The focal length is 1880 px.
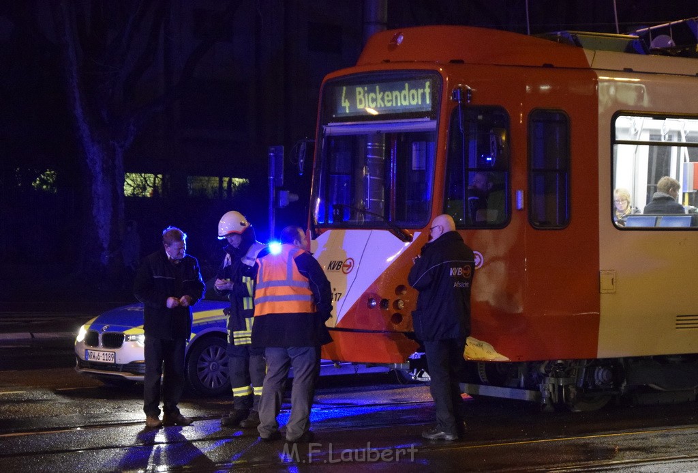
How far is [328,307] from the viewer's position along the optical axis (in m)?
15.4

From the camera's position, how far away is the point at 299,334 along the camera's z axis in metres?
15.2

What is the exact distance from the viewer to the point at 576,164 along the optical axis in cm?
1787

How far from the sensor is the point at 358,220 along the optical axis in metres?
18.0

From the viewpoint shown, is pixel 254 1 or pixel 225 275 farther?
pixel 254 1

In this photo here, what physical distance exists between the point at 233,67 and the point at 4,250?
13.6 metres

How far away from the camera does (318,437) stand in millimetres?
16094

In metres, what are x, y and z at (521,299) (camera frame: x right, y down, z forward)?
(1.59, 0.58, 17.34)

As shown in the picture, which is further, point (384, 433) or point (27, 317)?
point (27, 317)

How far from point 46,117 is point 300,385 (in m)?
40.8

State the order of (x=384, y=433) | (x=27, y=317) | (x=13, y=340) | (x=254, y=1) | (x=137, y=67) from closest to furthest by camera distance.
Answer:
1. (x=384, y=433)
2. (x=13, y=340)
3. (x=27, y=317)
4. (x=137, y=67)
5. (x=254, y=1)

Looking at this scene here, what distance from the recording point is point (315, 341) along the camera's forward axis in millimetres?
15383

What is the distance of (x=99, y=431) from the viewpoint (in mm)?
16172

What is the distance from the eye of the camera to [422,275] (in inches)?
615

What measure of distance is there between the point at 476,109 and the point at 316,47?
54.0 metres

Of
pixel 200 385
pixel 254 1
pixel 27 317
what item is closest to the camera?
pixel 200 385

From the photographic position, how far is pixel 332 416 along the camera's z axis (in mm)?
18187

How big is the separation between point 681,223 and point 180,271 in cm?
522

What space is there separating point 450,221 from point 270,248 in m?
1.52

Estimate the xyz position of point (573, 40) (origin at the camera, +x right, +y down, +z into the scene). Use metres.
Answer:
(2.29, -1.99, 19.14)

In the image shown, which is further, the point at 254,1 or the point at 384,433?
the point at 254,1

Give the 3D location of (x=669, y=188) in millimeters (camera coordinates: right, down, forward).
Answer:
(3214, -485, 18844)

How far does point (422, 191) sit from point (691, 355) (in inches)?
158
